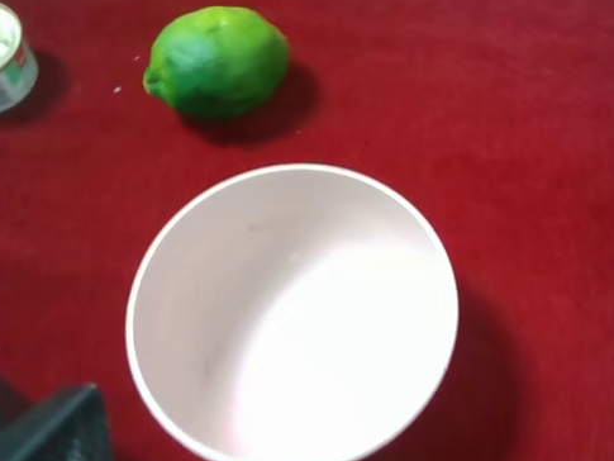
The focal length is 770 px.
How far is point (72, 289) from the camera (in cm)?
42.4
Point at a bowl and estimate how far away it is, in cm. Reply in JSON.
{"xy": [181, 255], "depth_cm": 37.9}
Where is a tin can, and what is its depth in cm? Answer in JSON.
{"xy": [3, 41], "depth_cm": 45.7}
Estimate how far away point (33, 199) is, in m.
0.449
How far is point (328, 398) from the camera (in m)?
0.390
